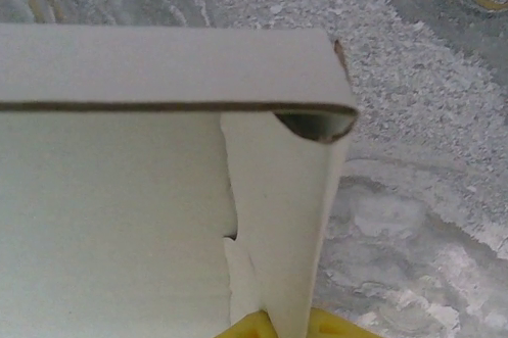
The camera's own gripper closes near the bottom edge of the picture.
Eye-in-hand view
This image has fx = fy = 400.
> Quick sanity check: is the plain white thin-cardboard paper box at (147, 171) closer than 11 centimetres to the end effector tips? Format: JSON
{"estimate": true}
